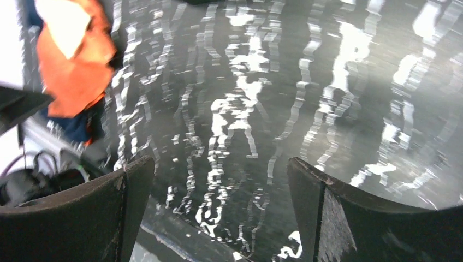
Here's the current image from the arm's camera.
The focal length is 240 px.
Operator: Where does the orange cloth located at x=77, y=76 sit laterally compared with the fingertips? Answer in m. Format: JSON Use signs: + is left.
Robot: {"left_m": 0.262}
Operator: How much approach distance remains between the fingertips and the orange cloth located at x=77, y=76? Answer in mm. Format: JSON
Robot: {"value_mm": 265}
